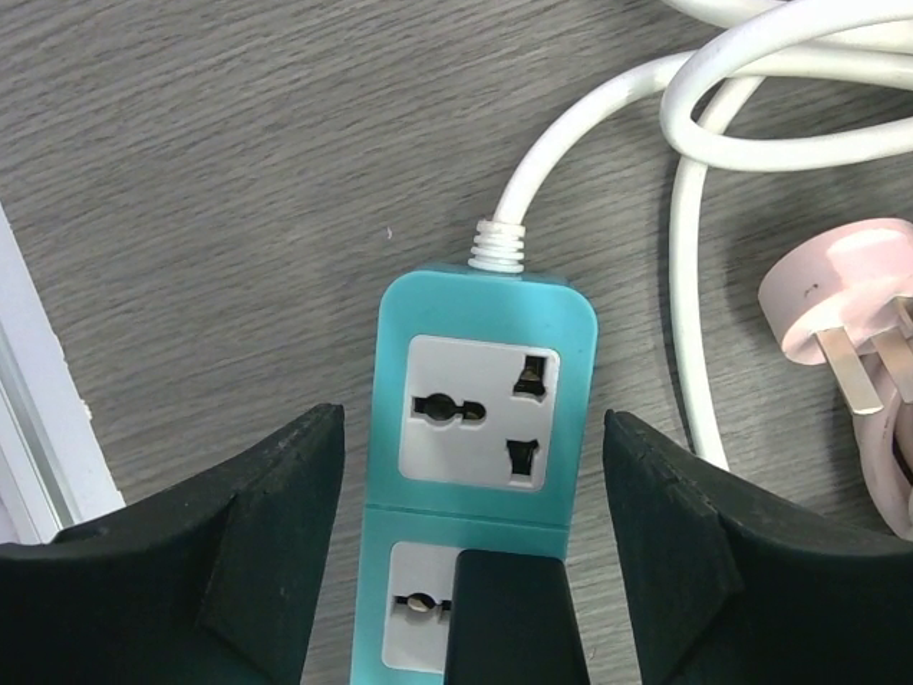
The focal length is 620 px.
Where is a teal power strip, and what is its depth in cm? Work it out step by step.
Position in the image: (493, 318)
Endpoints: (367, 472), (574, 490)
Apparent size = sqrt((574 - 367)**2 + (490 - 472)**2) = 208 px
Physical size ~ 4.8 cm
Distance from the camera = focal length * physical size / apparent size = 620 * 4.8 / 208 = 14.3 cm
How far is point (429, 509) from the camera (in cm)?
14.5
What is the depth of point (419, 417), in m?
0.143
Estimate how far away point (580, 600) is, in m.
0.179
